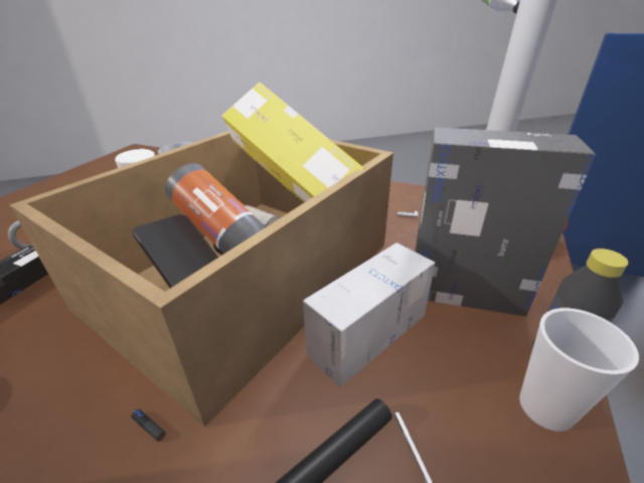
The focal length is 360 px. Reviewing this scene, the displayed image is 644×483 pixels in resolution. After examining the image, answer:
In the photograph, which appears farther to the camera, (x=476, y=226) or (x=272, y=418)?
(x=476, y=226)

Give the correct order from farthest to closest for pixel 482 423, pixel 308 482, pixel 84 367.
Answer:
pixel 84 367 > pixel 482 423 > pixel 308 482

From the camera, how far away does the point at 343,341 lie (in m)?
0.364

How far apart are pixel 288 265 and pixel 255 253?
6.3cm

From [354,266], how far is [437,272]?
0.127m

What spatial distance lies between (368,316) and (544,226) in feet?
0.760

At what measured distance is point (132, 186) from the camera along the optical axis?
1.712ft

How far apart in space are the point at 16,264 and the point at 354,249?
51.6 cm

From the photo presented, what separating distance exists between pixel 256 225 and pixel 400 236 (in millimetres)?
312

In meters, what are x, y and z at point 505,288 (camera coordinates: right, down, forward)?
(0.242, 0.062, 0.471)

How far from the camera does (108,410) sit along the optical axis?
38.6 cm

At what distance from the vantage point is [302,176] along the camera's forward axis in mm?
487

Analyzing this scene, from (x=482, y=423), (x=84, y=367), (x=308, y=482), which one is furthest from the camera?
(x=84, y=367)

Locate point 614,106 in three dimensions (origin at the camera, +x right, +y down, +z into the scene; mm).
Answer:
(1106, -512, 1351)

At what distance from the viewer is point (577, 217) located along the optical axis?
160.8 centimetres

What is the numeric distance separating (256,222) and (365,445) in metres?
0.273

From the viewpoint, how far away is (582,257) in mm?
1690

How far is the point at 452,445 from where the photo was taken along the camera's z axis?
350 millimetres

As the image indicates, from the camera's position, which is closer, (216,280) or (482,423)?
(216,280)

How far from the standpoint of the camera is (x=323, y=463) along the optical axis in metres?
0.315

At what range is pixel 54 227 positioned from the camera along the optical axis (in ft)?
1.231

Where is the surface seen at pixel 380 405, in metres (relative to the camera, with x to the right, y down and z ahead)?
(0.059, 0.164, 0.359)
